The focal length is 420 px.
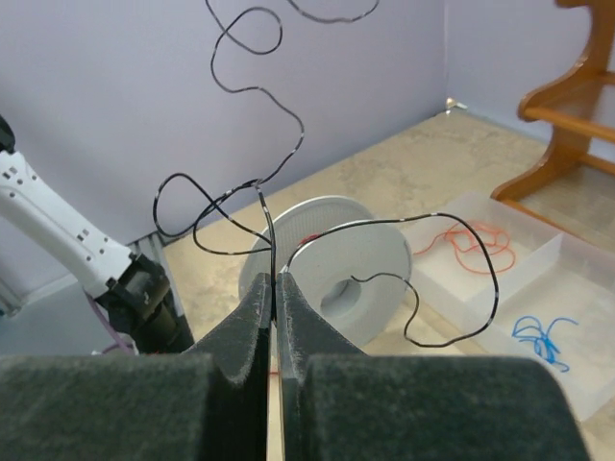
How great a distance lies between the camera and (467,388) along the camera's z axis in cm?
3.3

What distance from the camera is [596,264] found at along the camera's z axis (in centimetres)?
52.1

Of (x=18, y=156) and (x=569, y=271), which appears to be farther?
(x=569, y=271)

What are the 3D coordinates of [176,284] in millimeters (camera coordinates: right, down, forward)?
(-230, 95, 715)

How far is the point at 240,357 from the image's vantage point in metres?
0.07

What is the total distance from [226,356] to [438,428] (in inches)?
2.00

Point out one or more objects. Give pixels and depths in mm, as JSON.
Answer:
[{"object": "spool", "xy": [362, 259], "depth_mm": 453}]

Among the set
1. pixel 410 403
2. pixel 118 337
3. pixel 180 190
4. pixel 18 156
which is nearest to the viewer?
pixel 410 403

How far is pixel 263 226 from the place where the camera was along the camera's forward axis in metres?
0.79

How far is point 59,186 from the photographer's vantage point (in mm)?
717

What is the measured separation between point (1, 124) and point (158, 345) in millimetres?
336

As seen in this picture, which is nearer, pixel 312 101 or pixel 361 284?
pixel 361 284

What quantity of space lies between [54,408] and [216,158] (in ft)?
2.73

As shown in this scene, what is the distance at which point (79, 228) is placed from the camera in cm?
48.5

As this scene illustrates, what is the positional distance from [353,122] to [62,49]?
1.882 ft

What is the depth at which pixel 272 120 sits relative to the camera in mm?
843

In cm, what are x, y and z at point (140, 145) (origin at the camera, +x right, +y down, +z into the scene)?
(-30.7, -15.7, 74.9)

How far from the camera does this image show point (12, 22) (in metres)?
0.58
